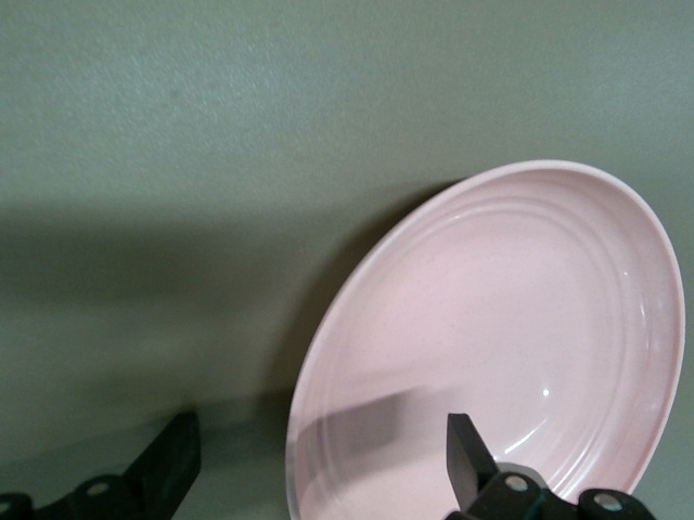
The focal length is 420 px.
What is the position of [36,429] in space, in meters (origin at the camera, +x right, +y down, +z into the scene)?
(-0.094, 0.049, 0.125)

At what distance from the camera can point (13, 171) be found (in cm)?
11.1

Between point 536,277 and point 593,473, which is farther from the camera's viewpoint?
point 593,473

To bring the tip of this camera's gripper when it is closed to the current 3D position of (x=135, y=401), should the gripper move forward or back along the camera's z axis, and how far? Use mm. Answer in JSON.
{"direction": "back", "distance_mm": 30}

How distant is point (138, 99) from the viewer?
0.390 feet

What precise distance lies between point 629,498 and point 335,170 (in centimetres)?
12.1

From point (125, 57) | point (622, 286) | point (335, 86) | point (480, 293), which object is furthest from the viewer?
point (622, 286)

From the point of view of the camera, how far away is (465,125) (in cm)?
16.2

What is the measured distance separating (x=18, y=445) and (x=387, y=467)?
0.424ft

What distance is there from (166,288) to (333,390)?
0.069 metres

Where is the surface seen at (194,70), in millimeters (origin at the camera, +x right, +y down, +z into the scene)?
(-46, -57, 123)

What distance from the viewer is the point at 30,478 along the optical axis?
4.98 inches

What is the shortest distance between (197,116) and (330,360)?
89 mm

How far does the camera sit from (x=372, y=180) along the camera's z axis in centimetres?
15.1

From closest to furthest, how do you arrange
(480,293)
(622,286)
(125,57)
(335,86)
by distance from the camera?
(125,57), (335,86), (480,293), (622,286)

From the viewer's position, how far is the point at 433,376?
17.6 centimetres

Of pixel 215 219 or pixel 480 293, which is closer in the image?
pixel 215 219

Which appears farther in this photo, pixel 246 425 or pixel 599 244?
pixel 599 244

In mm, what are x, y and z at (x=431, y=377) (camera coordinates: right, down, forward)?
(34, 47, 176)

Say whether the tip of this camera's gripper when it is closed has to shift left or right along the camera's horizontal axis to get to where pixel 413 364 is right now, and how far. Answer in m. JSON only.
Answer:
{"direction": "right", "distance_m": 0.036}

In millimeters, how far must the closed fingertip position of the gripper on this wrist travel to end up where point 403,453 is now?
40

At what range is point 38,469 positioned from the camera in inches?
4.99

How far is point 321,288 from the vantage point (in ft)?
0.498

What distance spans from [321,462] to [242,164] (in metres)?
0.116

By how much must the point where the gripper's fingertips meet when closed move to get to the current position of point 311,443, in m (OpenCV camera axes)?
(-0.004, 0.005, -0.008)

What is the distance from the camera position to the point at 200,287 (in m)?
0.135

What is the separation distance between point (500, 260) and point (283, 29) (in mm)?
121
